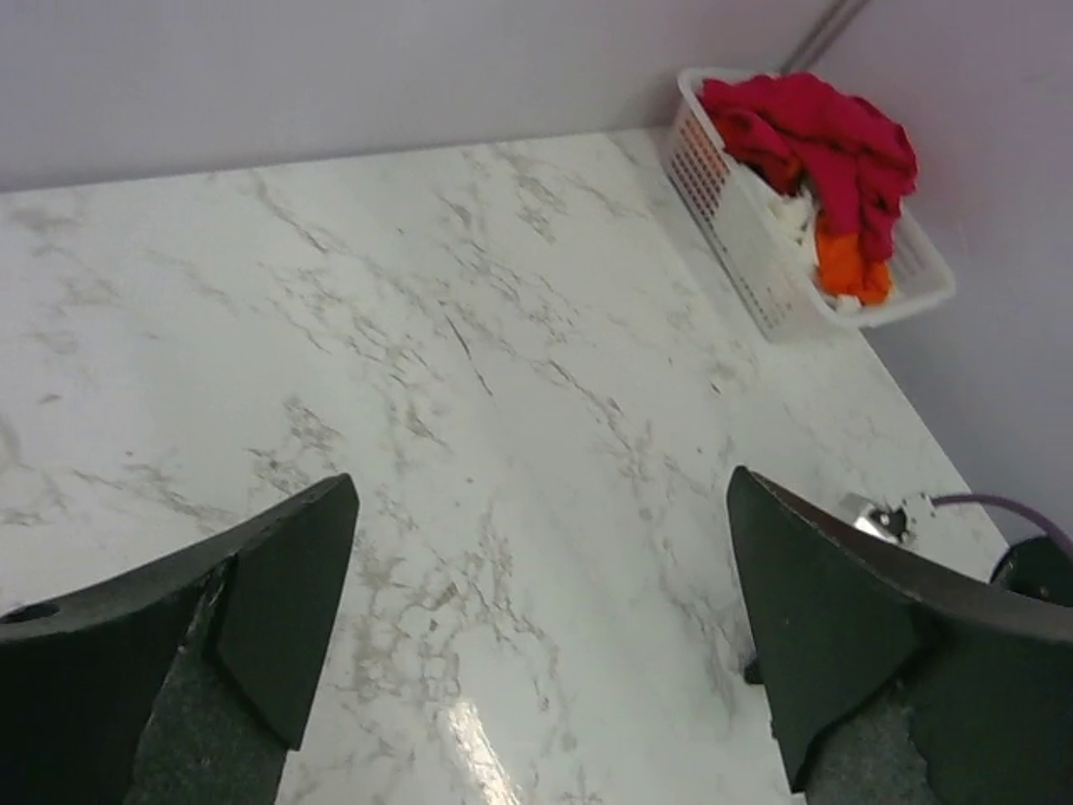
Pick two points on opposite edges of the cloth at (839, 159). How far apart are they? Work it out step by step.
Physical span ≈ 21.8 cm
Edge pixels: (741, 82), (899, 206)
Apparent span = sqrt((899 - 741)^2 + (206 - 82)^2) = 201 px
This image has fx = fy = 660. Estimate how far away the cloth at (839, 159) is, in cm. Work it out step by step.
Distance = focal length * physical span / apparent span = 660 * 21.8 / 201 = 71.6 cm
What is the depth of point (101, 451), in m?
0.425
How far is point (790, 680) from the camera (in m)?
0.111
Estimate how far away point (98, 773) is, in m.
0.068
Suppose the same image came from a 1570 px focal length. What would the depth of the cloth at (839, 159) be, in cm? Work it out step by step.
Distance = focal length * physical span / apparent span = 1570 * 21.8 / 201 = 170.3 cm
